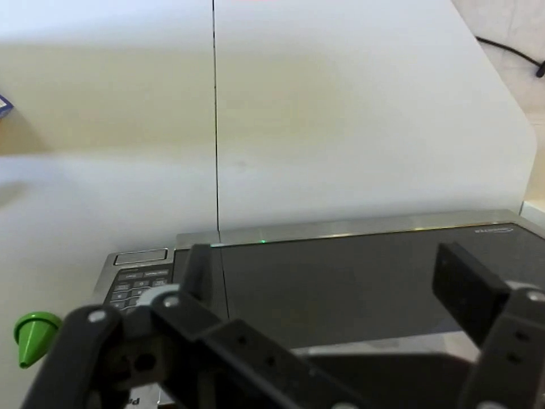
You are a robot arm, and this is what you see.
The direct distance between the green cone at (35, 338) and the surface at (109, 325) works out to 56.0 cm.
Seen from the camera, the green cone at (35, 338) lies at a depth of 55.6 cm.
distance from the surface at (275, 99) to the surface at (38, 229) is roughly 34.9 cm
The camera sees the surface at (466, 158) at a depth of 58.7 cm.
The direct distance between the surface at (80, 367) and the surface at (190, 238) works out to 47.3 cm.
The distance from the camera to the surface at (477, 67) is 54.1 cm.
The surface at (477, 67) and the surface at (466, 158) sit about 11.9 cm from each other.
